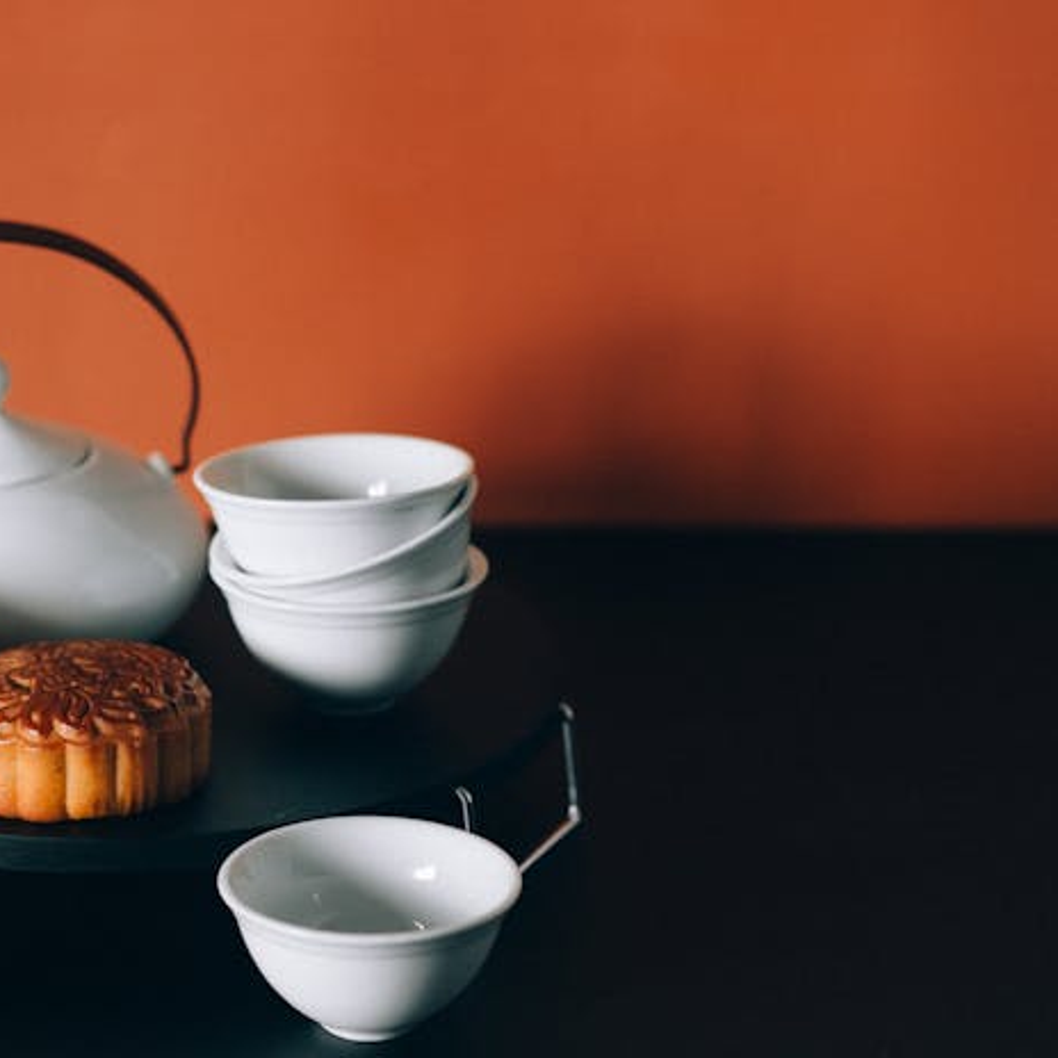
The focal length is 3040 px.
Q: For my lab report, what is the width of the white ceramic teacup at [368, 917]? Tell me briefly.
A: Around 8.1 centimetres, I'd say.
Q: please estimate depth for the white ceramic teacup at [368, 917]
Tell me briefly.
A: I'd say 92.9 centimetres.
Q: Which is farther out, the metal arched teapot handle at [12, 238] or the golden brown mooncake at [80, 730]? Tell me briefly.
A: I think the metal arched teapot handle.
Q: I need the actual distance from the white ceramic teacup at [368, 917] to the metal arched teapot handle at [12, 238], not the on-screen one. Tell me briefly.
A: Approximately 29.8 centimetres.
